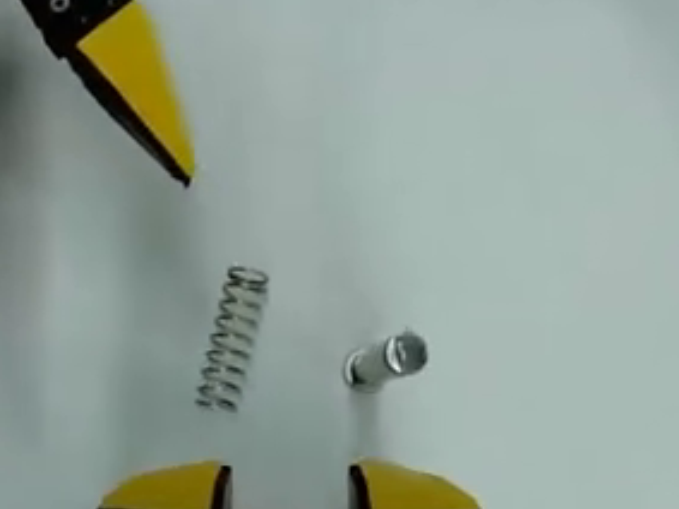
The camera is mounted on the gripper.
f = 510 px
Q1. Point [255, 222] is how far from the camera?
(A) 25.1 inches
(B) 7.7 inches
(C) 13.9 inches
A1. B

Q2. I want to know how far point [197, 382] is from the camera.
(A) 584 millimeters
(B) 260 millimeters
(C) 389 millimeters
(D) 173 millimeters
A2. D

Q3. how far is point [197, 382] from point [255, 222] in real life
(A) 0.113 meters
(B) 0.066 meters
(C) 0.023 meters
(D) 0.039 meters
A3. B

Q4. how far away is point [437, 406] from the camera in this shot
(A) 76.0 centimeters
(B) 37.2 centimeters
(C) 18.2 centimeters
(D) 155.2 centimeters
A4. C

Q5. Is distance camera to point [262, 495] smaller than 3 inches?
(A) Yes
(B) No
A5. B

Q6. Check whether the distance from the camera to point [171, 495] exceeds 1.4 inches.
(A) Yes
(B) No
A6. A

